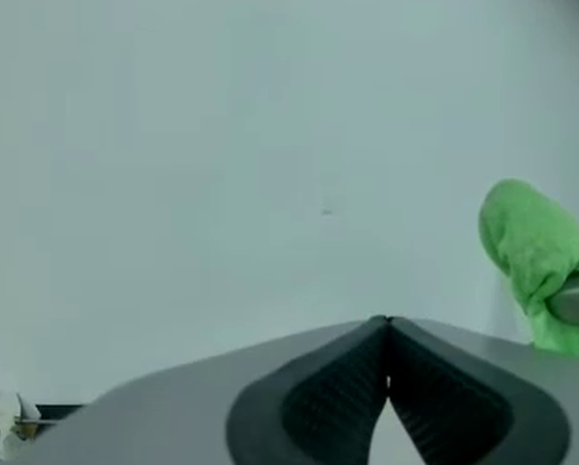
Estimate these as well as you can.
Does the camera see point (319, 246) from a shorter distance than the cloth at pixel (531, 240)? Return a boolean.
False
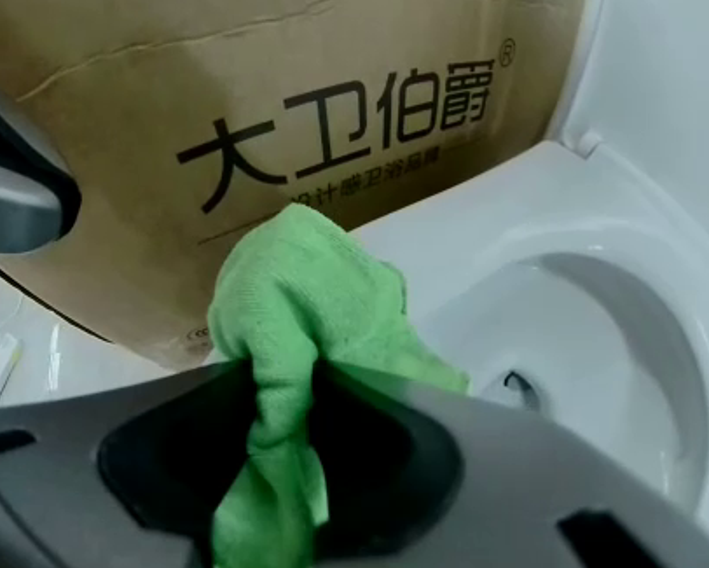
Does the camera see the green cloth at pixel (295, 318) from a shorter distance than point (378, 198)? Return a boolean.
True
